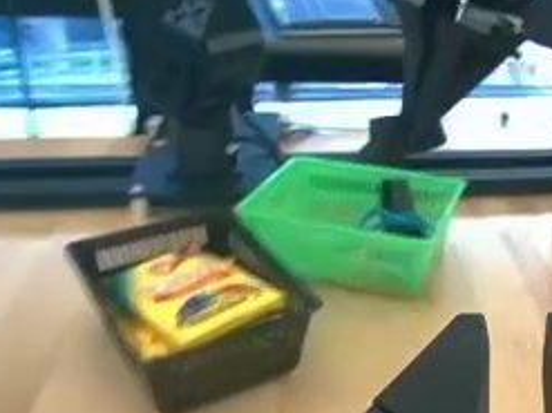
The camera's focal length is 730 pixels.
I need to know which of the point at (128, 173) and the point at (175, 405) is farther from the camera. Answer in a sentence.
In terms of distance to the camera, between the point at (128, 173) and the point at (175, 405) the larger belongs to the point at (128, 173).

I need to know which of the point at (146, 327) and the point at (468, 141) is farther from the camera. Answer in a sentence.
In terms of distance to the camera, between the point at (146, 327) and the point at (468, 141) the larger belongs to the point at (468, 141).

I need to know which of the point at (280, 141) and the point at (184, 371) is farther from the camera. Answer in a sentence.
In terms of distance to the camera, between the point at (280, 141) and the point at (184, 371) the larger belongs to the point at (280, 141).

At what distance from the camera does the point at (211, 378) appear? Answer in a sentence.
In this image, the depth of the point at (211, 378) is roughly 43.5 cm.

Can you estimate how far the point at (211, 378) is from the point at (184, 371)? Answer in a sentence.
From the point at (184, 371) to the point at (211, 378) it is 1.9 cm.

